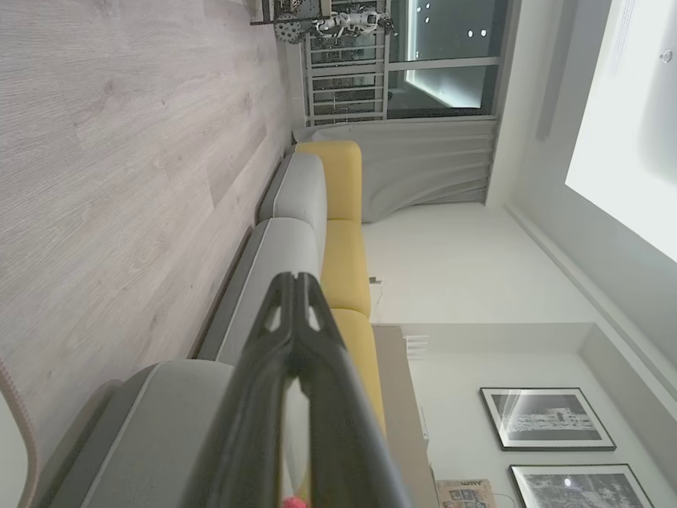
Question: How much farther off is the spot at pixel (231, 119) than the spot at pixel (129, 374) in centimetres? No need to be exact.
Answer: 78 centimetres farther.

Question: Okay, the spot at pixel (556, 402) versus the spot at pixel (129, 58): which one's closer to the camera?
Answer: The spot at pixel (129, 58) is nearer the lens.

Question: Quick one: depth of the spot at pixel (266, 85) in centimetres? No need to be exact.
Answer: Looks like 235 centimetres.

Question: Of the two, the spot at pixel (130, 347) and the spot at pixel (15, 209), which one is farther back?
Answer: The spot at pixel (130, 347) is deeper.

